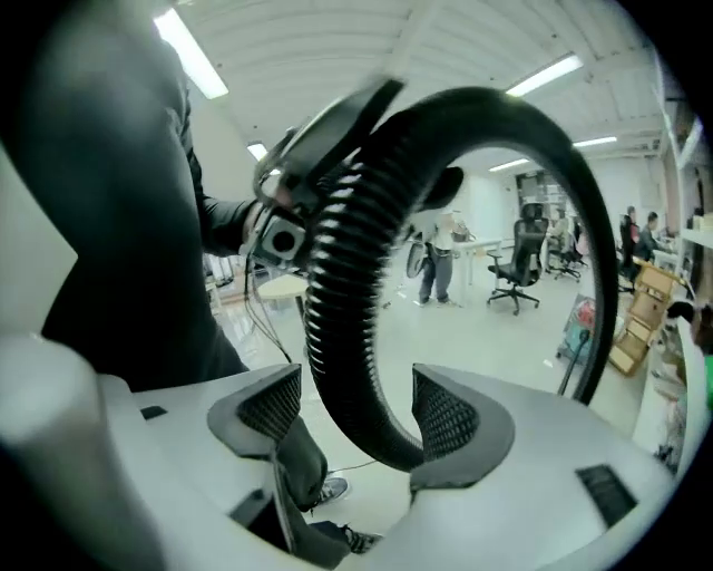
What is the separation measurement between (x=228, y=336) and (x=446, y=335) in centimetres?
301.6

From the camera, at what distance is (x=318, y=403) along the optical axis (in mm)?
1027

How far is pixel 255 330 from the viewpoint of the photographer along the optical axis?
92.48 inches

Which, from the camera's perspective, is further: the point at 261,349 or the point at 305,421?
the point at 261,349

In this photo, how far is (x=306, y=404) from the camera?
3.371ft

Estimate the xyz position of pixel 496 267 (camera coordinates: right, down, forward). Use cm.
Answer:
(164.6, -17.9, 159.2)

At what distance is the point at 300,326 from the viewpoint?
2269mm

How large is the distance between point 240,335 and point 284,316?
77.6 centimetres

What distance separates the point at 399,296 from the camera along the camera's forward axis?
265.3 cm

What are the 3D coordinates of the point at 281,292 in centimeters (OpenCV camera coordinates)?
(-50.3, 7.1, 114.0)

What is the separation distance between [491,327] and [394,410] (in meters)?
1.290

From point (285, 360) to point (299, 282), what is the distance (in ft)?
2.813

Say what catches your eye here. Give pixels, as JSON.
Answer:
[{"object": "hose", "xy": [345, 335]}]

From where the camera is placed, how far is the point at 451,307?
196.3 cm

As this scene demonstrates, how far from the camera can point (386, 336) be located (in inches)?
66.64

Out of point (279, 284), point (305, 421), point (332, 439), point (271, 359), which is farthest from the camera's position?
point (271, 359)

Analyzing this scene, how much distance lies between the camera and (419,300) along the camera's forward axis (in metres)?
2.361

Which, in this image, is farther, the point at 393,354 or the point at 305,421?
the point at 393,354
